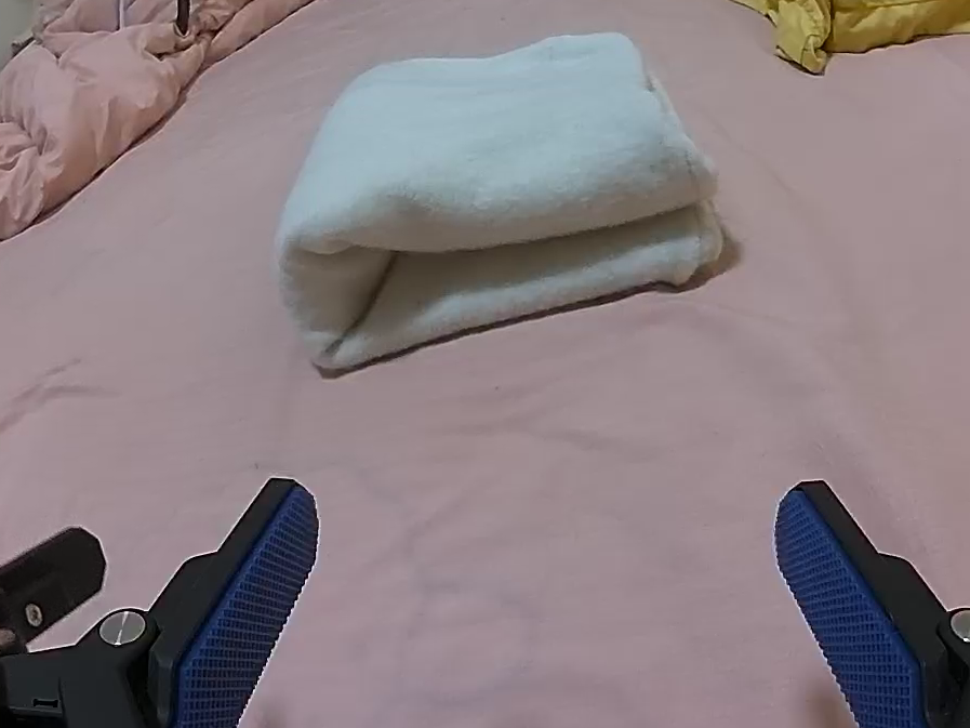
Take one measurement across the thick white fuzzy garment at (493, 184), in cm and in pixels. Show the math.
Physical size ≈ 19.4 cm
Opposite edges: (277, 239), (688, 135)
Apparent size = √((688 − 277)² + (239 − 135)²) = 424 px
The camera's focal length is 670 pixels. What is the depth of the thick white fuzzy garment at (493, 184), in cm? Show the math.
Depth = focal length × physical size / apparent size = 670 × 19.4 / 424 = 30.7 cm
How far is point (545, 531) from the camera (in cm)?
22.0
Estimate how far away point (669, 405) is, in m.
0.26
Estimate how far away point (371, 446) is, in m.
0.27
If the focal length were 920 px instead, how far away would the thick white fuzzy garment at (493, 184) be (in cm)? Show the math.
Depth = focal length × physical size / apparent size = 920 × 19.4 / 424 = 42.1 cm
